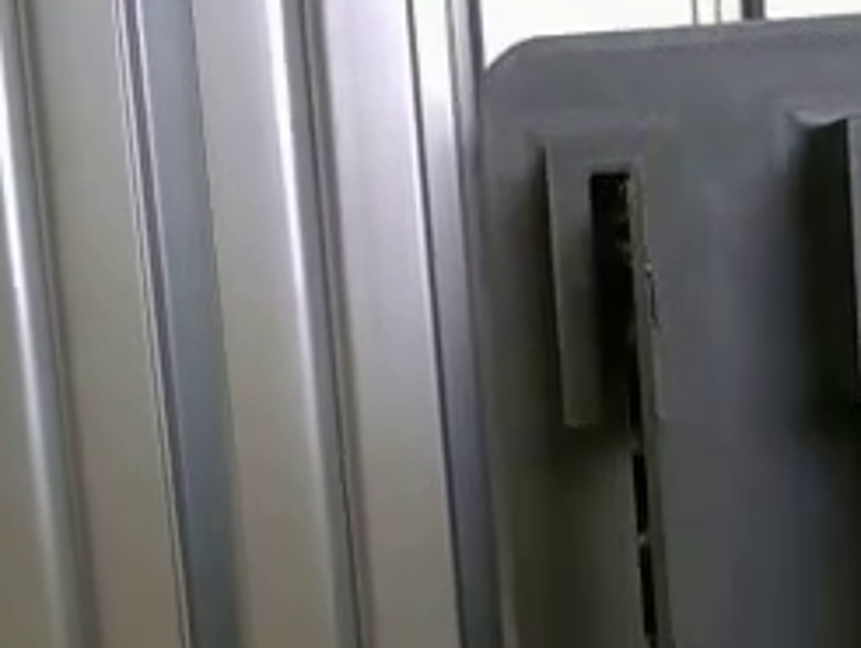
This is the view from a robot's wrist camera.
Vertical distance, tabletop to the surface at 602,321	2.2 cm
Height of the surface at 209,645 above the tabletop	0.0 cm
